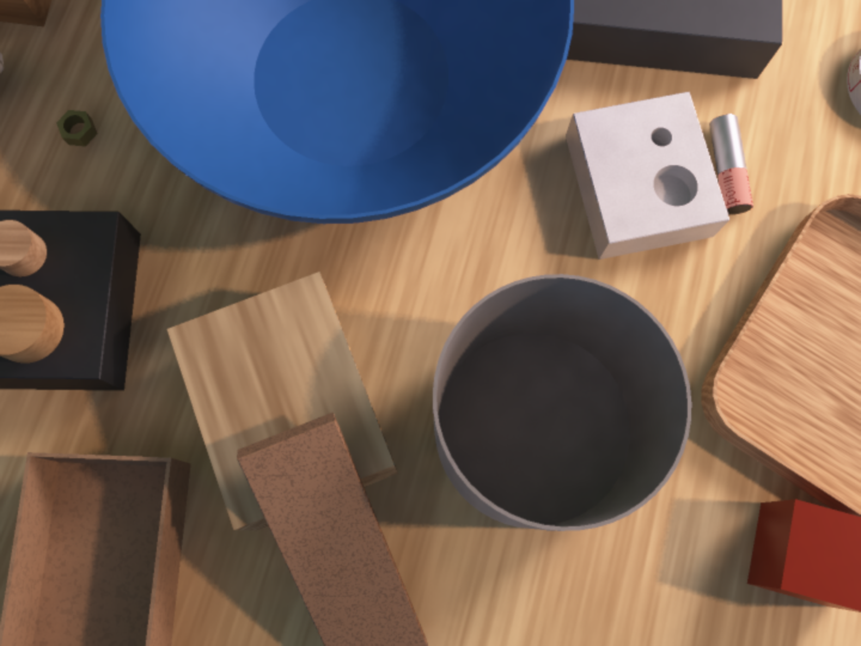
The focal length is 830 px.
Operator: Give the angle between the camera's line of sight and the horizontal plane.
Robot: roughly 76°
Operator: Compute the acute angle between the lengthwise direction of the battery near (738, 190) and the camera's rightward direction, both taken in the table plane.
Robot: roughly 86°
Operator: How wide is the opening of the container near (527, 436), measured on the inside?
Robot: roughly 95 millimeters
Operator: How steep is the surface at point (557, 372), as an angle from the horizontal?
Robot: roughly 0°
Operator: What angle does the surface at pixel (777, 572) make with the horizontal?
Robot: roughly 89°
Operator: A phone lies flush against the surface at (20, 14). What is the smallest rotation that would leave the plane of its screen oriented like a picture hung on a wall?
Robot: roughly 0°
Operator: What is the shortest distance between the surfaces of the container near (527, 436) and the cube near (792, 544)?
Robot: roughly 64 millimeters
